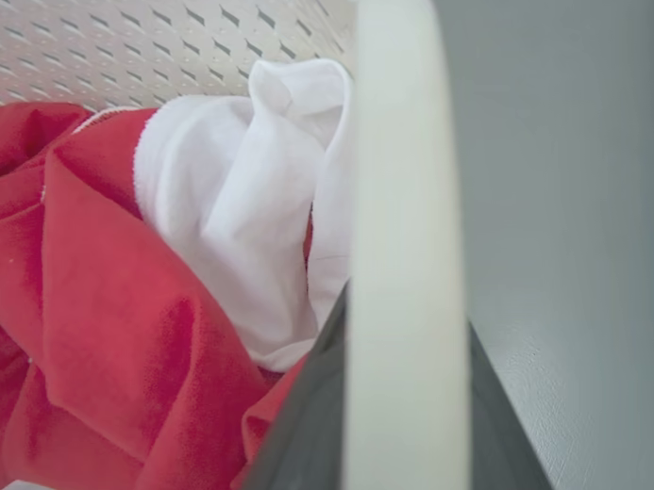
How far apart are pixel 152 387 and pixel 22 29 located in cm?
14.8

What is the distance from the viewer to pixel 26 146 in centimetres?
21.9

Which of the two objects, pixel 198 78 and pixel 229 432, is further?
pixel 198 78

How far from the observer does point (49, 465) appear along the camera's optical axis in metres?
0.178

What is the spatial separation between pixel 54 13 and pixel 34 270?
0.094 metres

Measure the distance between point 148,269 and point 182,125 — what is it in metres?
0.047

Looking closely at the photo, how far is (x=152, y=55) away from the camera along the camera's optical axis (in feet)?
0.626

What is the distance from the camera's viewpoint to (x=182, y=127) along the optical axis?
0.157 meters

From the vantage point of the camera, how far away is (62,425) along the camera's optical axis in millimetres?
177

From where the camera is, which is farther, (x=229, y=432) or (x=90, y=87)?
(x=90, y=87)

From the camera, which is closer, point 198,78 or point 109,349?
point 109,349

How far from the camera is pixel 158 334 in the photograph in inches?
5.61

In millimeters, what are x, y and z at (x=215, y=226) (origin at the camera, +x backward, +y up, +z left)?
(-152, 6, 34)

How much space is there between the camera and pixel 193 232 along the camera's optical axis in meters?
0.157

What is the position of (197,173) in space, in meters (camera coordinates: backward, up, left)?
(-0.157, 0.022, 0.040)

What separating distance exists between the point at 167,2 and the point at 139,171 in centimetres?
5.7

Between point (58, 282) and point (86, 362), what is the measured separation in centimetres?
2.5

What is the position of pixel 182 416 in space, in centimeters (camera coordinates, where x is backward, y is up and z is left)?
(-13.8, -5.0, 4.1)

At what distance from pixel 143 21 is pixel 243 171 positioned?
0.072 metres

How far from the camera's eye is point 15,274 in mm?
166

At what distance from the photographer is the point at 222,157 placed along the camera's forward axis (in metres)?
0.157
